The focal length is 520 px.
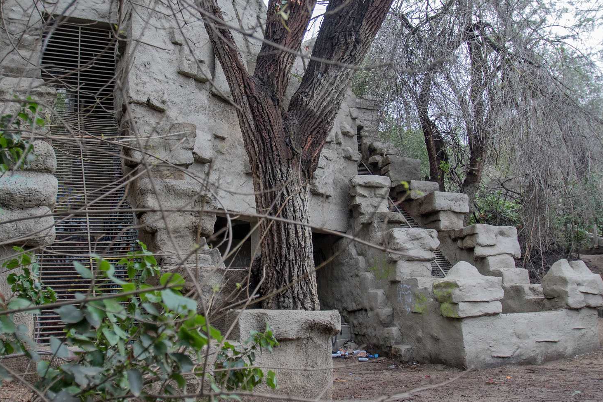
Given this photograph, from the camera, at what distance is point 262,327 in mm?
3079

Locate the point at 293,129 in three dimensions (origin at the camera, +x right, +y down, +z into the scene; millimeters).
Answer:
(-67, -548, 3975)

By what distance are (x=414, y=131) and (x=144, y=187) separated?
465cm

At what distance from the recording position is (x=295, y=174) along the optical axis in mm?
3894

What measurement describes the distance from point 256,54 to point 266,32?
214 cm

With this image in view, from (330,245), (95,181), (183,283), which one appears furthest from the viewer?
(330,245)

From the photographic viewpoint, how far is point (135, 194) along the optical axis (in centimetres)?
453

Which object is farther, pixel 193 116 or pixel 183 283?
pixel 193 116

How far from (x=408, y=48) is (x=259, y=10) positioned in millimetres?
2099

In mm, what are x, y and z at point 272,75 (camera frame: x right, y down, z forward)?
(-225, -964, 3985)

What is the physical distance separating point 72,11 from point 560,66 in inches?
223

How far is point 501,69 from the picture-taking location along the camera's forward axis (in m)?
6.52

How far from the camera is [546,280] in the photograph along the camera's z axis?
5.62 meters

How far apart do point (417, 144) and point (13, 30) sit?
579cm

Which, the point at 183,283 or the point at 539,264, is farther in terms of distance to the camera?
the point at 539,264

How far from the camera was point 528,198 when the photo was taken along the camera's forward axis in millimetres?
6789

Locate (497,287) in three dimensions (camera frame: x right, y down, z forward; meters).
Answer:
(1.83, 0.81, 4.94)

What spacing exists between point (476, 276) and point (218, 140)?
2.97m

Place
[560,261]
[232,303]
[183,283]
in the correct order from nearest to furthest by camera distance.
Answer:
[183,283], [232,303], [560,261]

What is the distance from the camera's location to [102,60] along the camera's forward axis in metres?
5.62

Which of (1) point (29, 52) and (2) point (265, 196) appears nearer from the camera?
(2) point (265, 196)

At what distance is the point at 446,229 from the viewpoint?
668 centimetres

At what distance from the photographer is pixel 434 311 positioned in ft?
17.0
